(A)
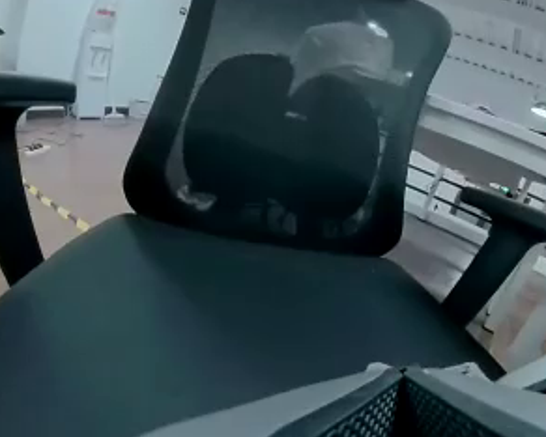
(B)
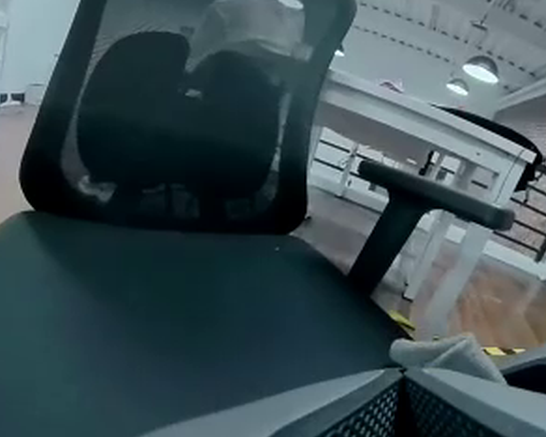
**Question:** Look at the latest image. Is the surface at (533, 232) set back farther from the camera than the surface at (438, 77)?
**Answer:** no

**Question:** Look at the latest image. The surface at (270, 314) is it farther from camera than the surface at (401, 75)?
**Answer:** no

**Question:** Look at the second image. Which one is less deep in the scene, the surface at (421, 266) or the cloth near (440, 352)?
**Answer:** the cloth near (440, 352)

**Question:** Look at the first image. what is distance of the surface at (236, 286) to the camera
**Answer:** approximately 344 millimetres

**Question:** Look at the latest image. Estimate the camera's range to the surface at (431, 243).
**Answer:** approximately 1074 millimetres

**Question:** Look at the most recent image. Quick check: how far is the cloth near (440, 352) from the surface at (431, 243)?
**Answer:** approximately 1059 millimetres

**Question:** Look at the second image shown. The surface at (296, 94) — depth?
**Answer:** approximately 524 millimetres

